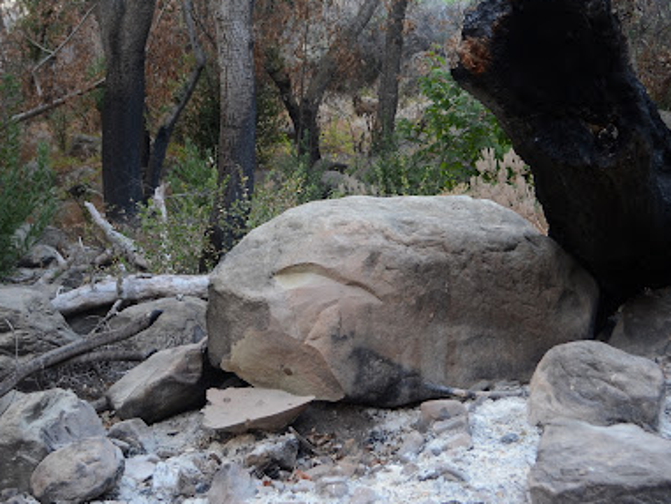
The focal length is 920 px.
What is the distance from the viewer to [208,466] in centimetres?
353

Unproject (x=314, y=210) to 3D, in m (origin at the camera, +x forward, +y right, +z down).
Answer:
(4.29, -0.10, -0.19)

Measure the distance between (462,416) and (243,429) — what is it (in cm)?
87

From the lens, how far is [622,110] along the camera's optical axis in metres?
3.53

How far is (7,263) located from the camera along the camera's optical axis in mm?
6889

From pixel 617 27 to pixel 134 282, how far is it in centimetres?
367

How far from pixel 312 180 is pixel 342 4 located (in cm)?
739

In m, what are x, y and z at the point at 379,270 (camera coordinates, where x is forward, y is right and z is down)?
(3.93, 0.19, 0.08)

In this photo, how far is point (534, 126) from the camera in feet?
12.1

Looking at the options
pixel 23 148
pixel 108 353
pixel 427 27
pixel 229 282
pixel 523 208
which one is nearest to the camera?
pixel 229 282

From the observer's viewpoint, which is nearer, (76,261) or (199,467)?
(199,467)

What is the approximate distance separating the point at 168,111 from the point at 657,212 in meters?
8.89

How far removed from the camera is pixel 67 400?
12.6 ft

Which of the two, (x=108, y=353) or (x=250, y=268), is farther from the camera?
(x=108, y=353)

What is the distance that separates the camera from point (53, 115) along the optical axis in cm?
1424

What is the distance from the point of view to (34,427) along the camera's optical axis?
11.7ft

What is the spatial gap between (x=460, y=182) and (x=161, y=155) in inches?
145

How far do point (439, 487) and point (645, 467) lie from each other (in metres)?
0.77

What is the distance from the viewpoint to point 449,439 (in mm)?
3372

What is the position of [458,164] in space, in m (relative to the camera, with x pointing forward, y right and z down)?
(9.70, 1.32, -0.93)

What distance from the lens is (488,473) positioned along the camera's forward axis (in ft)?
9.98

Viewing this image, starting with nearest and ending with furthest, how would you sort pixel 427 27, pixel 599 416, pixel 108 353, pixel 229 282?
pixel 599 416 → pixel 229 282 → pixel 108 353 → pixel 427 27

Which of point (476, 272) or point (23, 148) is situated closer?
point (476, 272)
